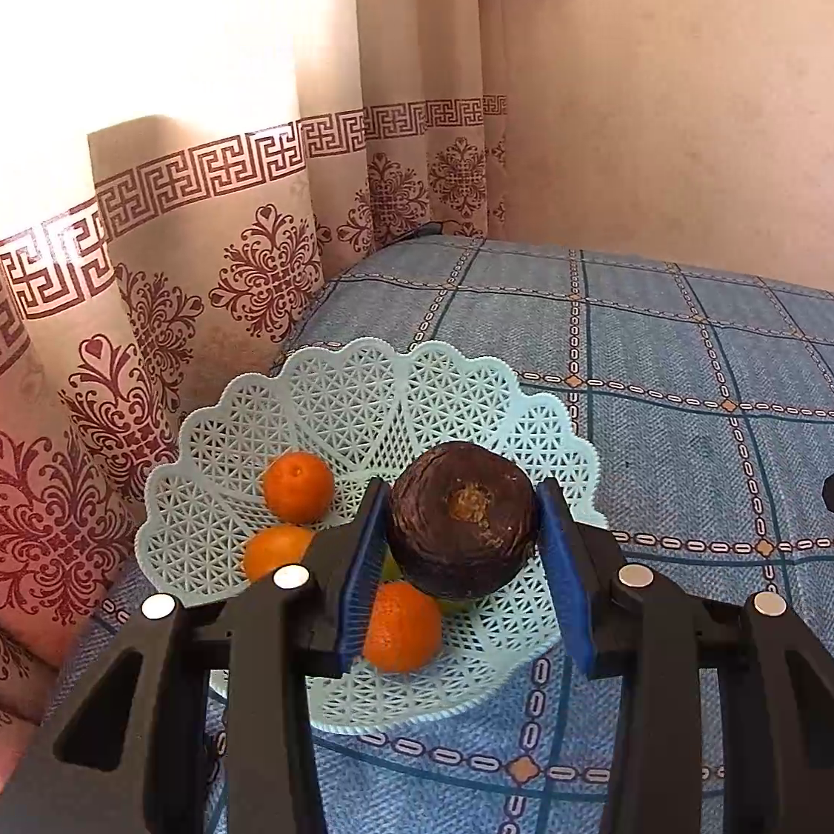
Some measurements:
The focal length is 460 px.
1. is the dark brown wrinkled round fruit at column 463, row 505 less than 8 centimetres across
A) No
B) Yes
B) Yes
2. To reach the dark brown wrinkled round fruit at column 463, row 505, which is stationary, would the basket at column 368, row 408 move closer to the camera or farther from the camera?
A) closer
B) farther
A) closer
